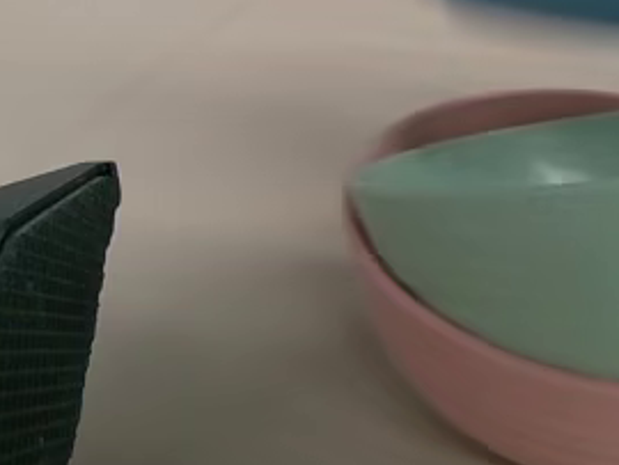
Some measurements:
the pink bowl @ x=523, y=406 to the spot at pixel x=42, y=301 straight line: 5.1in
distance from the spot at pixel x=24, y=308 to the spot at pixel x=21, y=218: 0.3in
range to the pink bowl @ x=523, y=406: 7.4in
